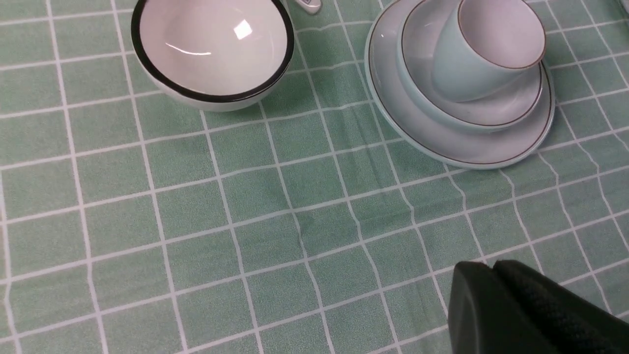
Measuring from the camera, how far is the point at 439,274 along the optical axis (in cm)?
35.4

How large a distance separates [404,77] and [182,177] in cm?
18.8

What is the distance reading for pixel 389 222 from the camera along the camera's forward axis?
1.178ft

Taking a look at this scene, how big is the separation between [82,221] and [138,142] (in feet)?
0.225

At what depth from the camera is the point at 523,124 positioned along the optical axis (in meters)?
0.401

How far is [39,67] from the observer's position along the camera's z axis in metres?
0.336

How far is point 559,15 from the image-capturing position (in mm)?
477

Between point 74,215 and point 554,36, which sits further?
point 554,36

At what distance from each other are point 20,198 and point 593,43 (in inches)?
21.64

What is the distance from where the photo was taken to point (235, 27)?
34.9 centimetres

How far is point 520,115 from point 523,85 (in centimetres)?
3.6

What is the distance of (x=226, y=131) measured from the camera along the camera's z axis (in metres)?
0.352

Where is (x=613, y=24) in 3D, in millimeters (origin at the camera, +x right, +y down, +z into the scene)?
(330, -175, 492)

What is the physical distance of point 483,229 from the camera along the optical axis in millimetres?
376

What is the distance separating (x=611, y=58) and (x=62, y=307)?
21.86 inches

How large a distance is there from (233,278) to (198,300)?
27 mm

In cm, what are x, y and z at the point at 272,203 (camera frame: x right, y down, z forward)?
(-3.3, 1.6, 33.9)

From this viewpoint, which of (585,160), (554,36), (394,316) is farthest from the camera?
(554,36)

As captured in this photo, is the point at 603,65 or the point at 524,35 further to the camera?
the point at 603,65

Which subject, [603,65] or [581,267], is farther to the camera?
[603,65]

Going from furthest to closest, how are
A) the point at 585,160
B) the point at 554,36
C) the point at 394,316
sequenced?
the point at 554,36
the point at 585,160
the point at 394,316

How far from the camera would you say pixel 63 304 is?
0.290m

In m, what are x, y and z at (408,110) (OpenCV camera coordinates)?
(0.077, -0.060, 0.373)
